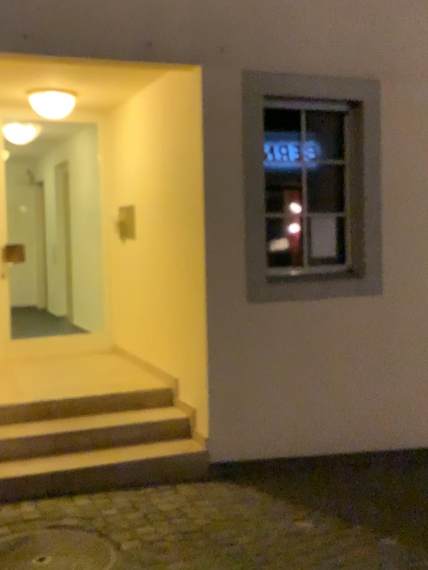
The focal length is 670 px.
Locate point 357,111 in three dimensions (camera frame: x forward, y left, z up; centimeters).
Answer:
(484, -104, 126)

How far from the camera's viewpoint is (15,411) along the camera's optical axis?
14.5ft

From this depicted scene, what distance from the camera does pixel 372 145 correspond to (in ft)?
15.8

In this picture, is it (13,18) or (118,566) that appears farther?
(13,18)

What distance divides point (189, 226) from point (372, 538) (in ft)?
6.95

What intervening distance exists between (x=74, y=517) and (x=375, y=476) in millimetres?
2011

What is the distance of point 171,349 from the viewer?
4.79m

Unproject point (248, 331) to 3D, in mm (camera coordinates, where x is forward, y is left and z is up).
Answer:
(4479, -228, -307)

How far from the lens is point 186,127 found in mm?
4309

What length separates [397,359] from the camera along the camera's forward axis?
16.5ft

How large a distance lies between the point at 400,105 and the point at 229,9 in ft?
4.81

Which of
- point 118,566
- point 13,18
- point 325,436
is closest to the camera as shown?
point 118,566

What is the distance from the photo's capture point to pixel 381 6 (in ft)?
15.5

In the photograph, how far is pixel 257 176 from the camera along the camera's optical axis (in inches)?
176

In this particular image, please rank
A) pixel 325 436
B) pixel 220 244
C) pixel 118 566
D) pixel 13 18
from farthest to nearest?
pixel 325 436, pixel 220 244, pixel 13 18, pixel 118 566

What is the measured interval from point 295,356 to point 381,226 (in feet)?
3.80

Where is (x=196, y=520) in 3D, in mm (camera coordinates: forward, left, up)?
(3624, 98, -1247)

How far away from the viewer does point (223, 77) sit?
4.31 meters

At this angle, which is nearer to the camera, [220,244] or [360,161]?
[220,244]

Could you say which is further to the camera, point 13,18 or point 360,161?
point 360,161

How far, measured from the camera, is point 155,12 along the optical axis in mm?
4094

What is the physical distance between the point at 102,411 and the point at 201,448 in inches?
28.1

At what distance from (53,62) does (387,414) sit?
338 cm
